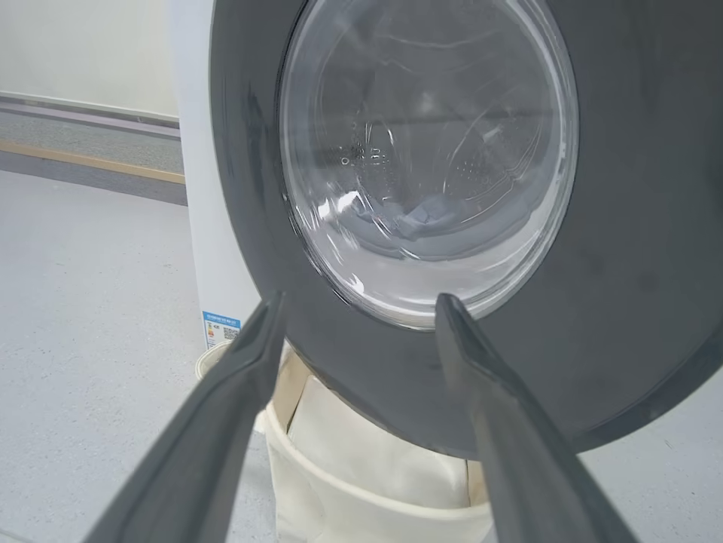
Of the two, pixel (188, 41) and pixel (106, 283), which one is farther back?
pixel (106, 283)

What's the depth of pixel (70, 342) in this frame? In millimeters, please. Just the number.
752

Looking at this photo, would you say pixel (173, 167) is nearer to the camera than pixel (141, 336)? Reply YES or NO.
NO

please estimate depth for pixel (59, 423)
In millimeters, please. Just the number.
602

